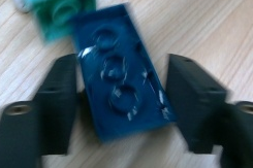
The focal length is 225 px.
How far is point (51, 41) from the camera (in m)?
0.121
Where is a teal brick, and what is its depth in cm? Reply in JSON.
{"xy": [61, 1], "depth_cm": 9.7}
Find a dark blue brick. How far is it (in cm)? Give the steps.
Position in the image: (122, 85)
Endpoints: (103, 10), (137, 131)
Span in pixels = sqrt((137 - 103)^2 + (131 - 10)^2) = 126 px
Physical span: about 5.7 cm
Distance from the camera = focal length * physical span / span in pixels = 225 * 5.7 / 126 = 10.2 cm
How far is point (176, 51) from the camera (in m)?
0.120
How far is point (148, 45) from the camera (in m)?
0.121
